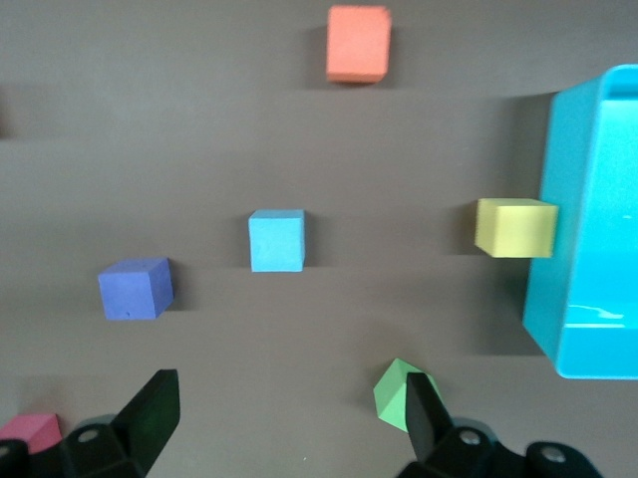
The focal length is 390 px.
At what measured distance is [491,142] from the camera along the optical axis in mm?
462

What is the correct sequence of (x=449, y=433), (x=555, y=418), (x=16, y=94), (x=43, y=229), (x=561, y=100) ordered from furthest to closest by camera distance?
1. (x=555, y=418)
2. (x=43, y=229)
3. (x=16, y=94)
4. (x=561, y=100)
5. (x=449, y=433)

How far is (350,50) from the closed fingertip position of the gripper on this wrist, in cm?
33.9

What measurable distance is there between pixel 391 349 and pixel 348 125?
0.303 m

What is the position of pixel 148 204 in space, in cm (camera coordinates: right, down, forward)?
(-22.1, -4.6, 48.9)

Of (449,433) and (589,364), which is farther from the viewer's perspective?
(589,364)

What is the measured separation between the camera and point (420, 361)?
1.759ft

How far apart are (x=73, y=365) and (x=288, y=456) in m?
0.342

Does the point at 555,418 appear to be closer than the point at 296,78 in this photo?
No

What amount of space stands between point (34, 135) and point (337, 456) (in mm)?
601

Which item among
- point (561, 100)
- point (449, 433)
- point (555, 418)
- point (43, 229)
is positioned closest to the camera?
point (449, 433)

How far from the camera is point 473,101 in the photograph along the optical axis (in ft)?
1.479

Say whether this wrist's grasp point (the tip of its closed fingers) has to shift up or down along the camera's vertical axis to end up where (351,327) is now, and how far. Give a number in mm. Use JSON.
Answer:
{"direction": "down", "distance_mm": 58}

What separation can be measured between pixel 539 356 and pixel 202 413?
19.19 inches

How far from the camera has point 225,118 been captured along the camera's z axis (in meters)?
0.461

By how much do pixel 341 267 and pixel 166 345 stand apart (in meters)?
0.269

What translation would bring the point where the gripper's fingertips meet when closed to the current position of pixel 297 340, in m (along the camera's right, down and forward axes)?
(-0.022, 0.078, 0.368)

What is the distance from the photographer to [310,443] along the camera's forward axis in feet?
1.879

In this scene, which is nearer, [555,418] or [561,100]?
[561,100]

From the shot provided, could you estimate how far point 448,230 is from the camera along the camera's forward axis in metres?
0.490

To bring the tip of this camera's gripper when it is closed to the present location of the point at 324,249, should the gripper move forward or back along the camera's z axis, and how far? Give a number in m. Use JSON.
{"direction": "forward", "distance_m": 0.335}

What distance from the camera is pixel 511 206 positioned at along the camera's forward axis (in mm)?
423

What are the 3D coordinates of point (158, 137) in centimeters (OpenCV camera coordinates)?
(-19.9, -12.5, 46.8)

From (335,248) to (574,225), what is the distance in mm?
266

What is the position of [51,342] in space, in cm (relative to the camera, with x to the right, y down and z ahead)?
(-38.2, 14.4, 54.0)

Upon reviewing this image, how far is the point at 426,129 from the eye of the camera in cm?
46.0

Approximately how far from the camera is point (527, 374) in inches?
21.16
